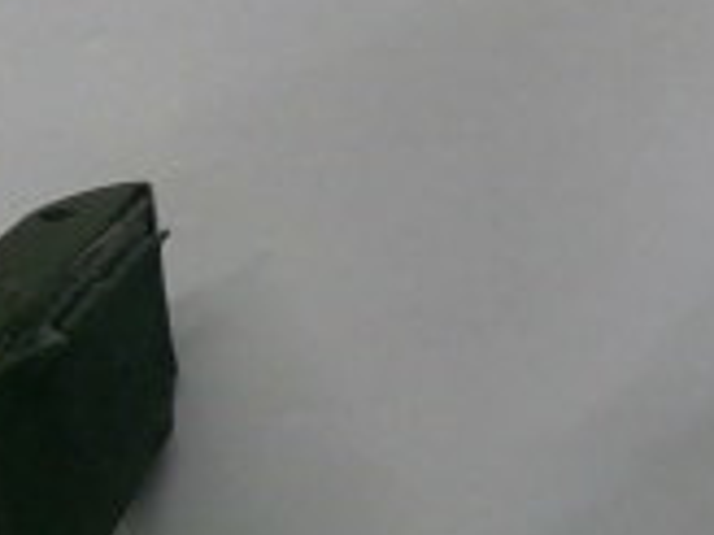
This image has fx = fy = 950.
How far apart, point to point, are pixel <232, 250> and pixel <84, 80>? Measure in centimeters. A rough figure will do. Leave out the unit.
3
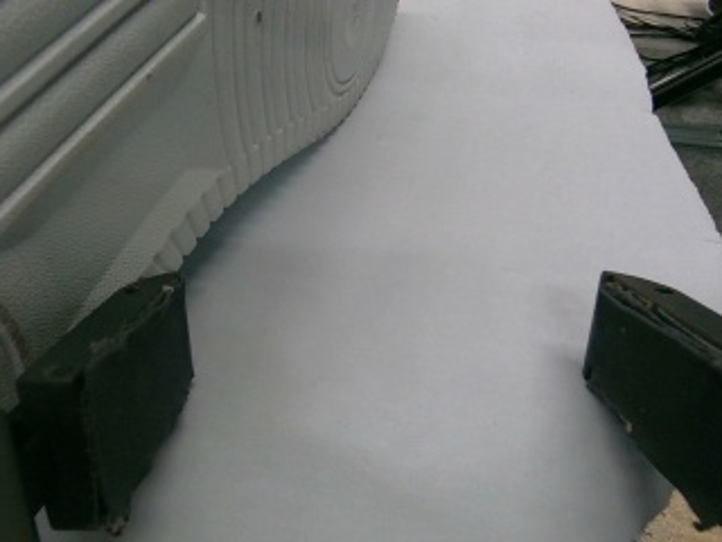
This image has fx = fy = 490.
How far apart, point to point, are pixel <447, 186> and pixel <350, 64>? Measure in centimeters. A rough figure will do. Leave out the unit.
5
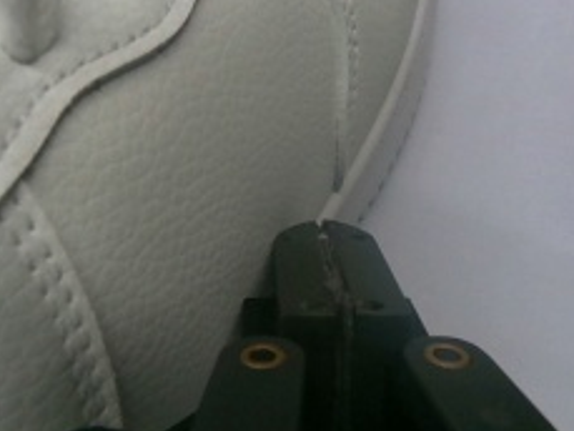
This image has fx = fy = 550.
How far apart, point to point, are pixel <432, 164> and pixel <151, 149>? Measure in centimeters. A rough figure will do. Leave out the unit.
9
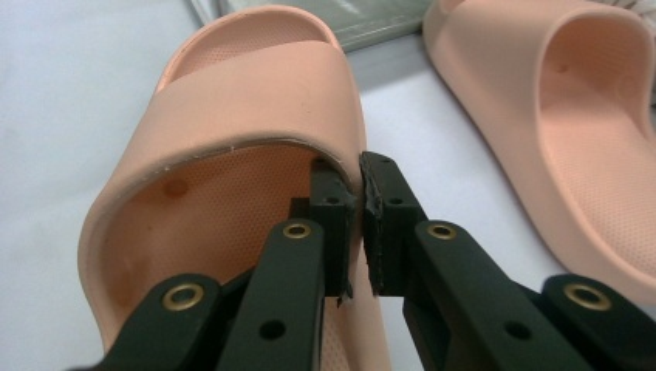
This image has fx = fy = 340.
How far apart, point to point, are pixel <381, 88> and pixel <19, 84>? Measure in centimeters. A rough figure will do. Leave out the unit.
26
